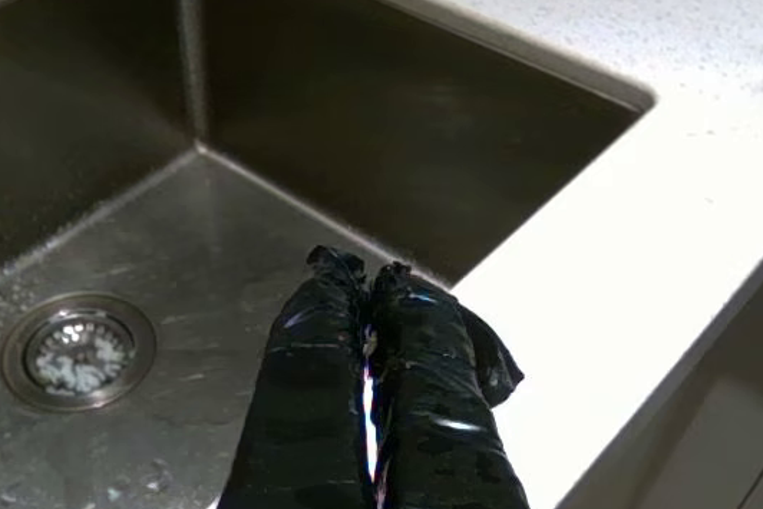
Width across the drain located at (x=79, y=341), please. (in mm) around 114 mm
